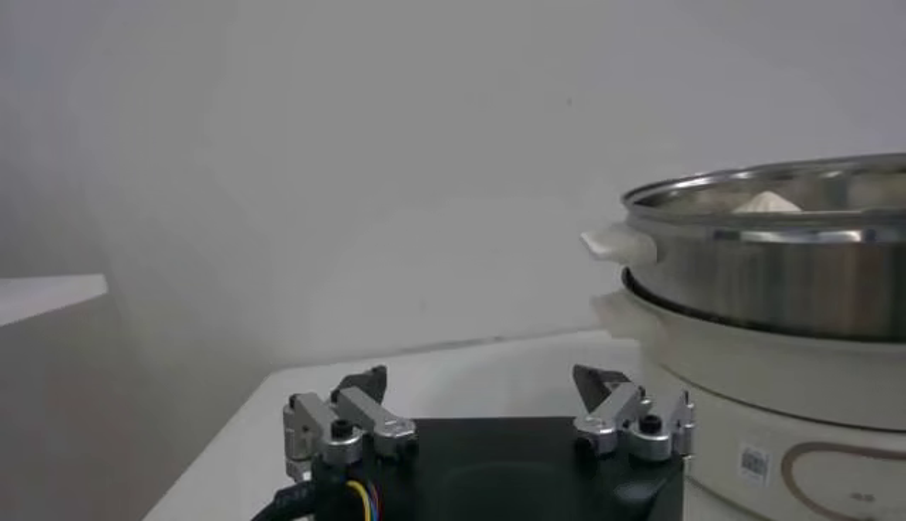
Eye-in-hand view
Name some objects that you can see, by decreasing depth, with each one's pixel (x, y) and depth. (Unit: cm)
white shelf: [21, 298]; 40.0 cm
white electric cooker: [773, 295]; 26.6 cm
stainless steel steamer: [835, 268]; 24.4 cm

